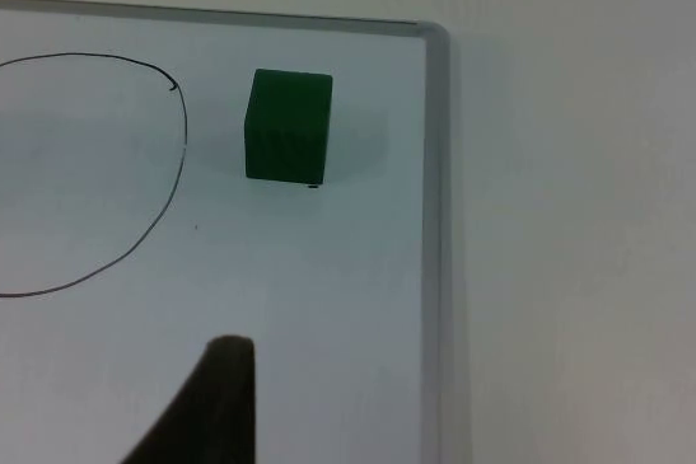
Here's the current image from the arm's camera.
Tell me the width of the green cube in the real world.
4.8cm

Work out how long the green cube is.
6.7cm

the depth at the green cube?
46.0cm

